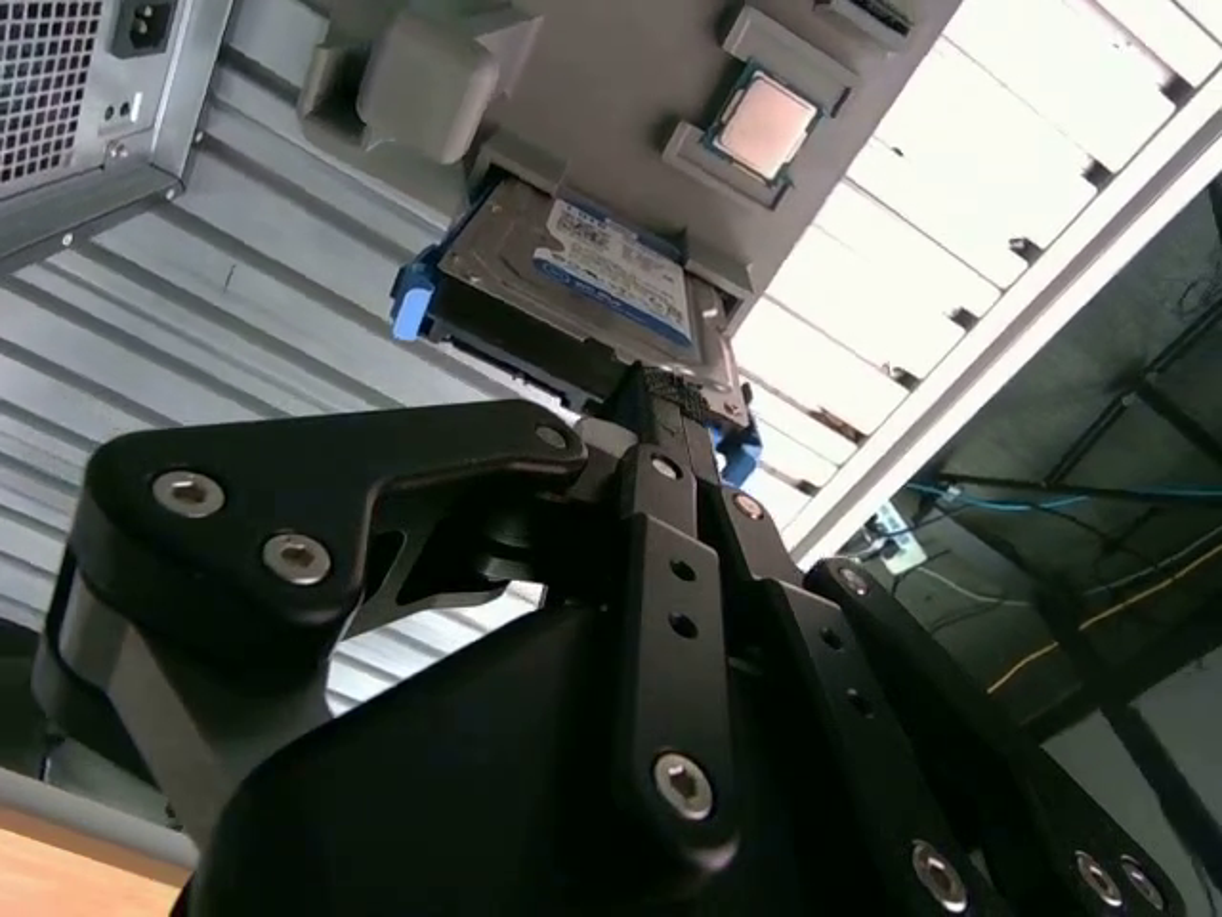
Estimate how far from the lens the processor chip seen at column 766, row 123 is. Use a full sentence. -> The processor chip seen at column 766, row 123 appears at a camera distance of 30.5 cm.
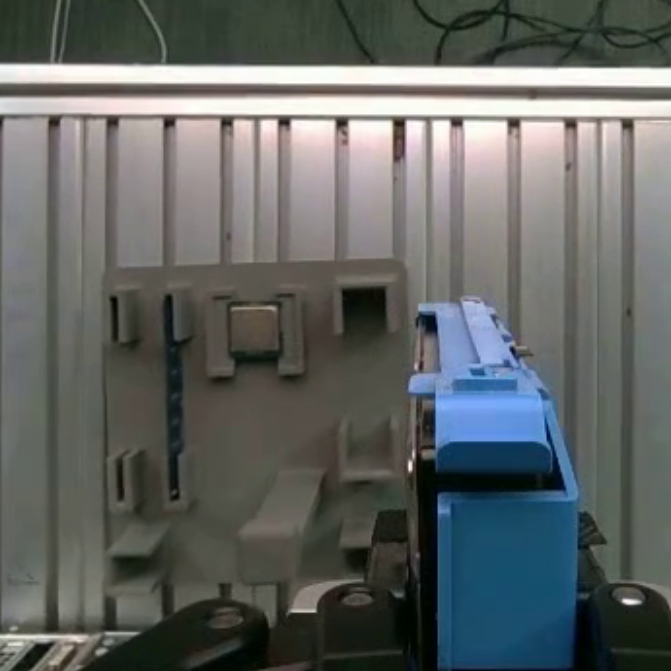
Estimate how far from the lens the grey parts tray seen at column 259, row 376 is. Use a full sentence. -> The grey parts tray seen at column 259, row 376 appears at a camera distance of 52.5 cm.
